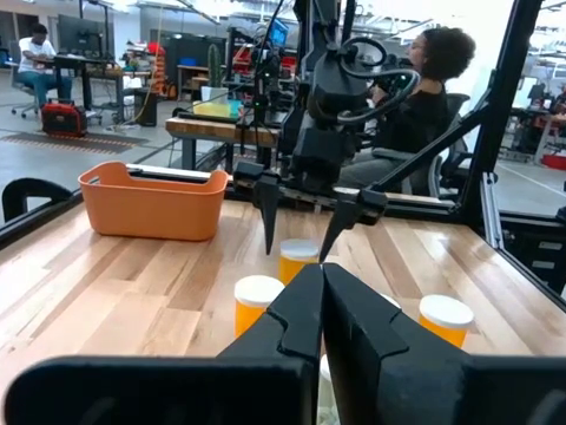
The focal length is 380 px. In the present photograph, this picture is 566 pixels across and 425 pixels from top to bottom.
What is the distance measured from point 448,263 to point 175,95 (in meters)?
4.69

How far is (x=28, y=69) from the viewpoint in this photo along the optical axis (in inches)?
169.50

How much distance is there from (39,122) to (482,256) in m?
5.64

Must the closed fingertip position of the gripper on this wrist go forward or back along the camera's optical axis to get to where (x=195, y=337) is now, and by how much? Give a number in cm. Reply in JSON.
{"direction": "forward", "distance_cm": 25.6}

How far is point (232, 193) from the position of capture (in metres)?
0.77

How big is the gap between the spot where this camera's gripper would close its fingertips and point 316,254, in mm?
323

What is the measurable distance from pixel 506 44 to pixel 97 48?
15.808ft

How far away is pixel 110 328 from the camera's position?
0.36m

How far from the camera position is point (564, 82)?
4050 mm

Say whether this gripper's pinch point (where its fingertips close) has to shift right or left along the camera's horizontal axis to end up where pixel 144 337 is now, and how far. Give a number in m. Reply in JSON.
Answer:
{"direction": "left", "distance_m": 0.142}

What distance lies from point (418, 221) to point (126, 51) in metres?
4.70

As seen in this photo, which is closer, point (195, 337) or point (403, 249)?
point (195, 337)

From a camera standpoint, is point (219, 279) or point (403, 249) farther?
point (403, 249)

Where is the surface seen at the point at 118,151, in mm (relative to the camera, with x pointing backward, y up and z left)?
(-4145, 651, 1765)

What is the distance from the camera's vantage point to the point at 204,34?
4.41 meters

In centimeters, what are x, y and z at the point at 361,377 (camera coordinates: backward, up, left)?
(-6.7, -2.9, -1.4)

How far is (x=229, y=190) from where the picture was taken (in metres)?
0.77

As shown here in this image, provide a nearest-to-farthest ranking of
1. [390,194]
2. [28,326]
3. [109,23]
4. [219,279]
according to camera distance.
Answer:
[28,326]
[219,279]
[390,194]
[109,23]

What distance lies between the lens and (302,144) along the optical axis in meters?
0.43

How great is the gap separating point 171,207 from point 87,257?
0.401 feet

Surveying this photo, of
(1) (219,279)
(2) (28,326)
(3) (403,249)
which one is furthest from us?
(3) (403,249)

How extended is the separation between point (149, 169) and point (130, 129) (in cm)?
476.3

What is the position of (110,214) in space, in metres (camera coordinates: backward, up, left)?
(-0.534, -0.003, 0.239)

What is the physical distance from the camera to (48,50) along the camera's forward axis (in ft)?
14.10

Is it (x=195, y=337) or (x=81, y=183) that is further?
(x=81, y=183)

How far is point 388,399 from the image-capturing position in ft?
0.18

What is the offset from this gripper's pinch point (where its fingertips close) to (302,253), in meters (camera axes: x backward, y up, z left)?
(-0.319, -0.026, -0.009)
